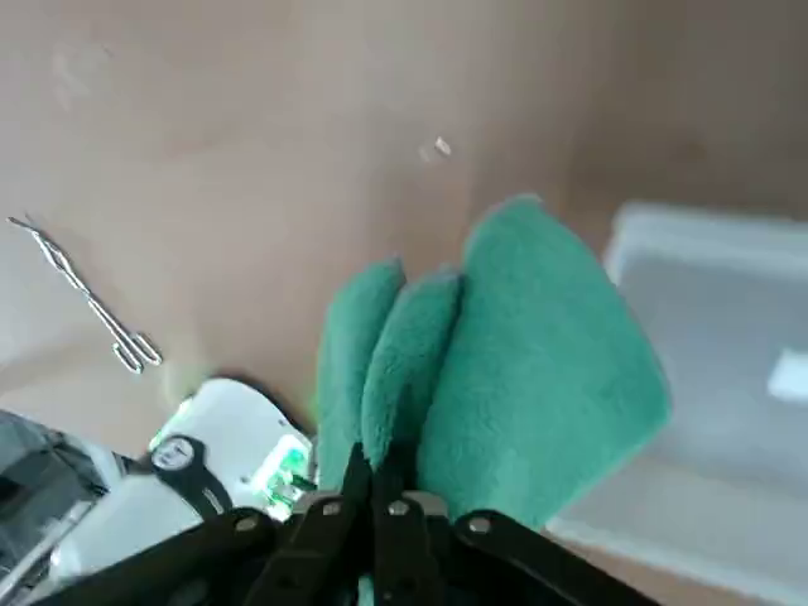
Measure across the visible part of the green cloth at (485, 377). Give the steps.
True size ~ 14.0 cm
Endpoints: (320, 477), (619, 298)
Apparent size = sqrt((619 - 320)**2 + (477 - 298)**2) = 348 px
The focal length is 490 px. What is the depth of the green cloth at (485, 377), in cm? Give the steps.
Distance from the camera = focal length * true size / apparent size = 490 * 14.0 / 348 = 19.7 cm
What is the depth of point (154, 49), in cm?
41.1
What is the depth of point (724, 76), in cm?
28.8
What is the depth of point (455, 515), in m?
0.163
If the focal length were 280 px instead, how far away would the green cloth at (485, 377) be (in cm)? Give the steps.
Distance from the camera = focal length * true size / apparent size = 280 * 14.0 / 348 = 11.3 cm
